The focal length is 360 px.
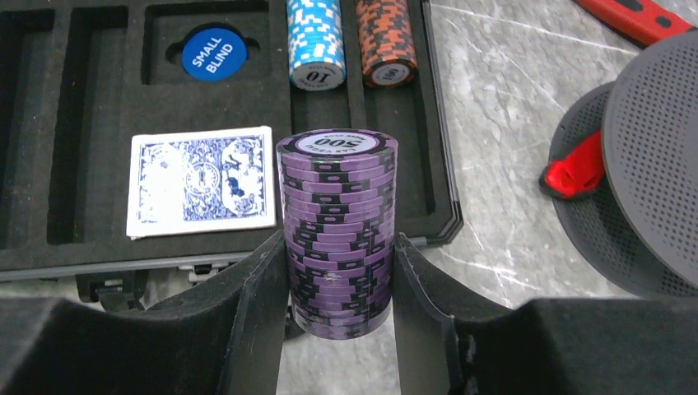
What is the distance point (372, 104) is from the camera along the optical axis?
0.275 m

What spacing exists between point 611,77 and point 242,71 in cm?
32.6

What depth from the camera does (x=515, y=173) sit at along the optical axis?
300 mm

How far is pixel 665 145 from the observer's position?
23.8 centimetres

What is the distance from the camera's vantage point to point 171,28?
271 mm

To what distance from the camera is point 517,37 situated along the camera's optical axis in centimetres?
33.0

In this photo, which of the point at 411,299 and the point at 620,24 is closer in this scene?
the point at 411,299

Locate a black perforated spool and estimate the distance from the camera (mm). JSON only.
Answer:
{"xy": [650, 164], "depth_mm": 235}

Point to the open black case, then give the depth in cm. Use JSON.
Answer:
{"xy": [206, 103], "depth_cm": 24.4}

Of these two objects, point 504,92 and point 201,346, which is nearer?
point 201,346

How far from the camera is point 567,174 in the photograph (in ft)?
0.906

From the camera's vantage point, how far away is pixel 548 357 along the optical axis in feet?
0.112

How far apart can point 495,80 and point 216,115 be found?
0.239m

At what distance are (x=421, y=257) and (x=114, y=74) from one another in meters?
0.282

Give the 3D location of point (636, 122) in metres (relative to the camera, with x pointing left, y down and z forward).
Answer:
(-0.192, -0.050, 0.241)

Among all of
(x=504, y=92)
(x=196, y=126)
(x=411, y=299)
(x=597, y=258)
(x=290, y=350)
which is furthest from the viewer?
(x=504, y=92)

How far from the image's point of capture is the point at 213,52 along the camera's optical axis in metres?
0.275

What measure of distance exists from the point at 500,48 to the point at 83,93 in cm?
34.7

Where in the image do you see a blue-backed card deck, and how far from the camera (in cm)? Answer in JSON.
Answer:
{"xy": [202, 181], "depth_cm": 22.6}

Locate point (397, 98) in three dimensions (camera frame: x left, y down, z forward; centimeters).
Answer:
(-3.3, -7.6, 27.7)
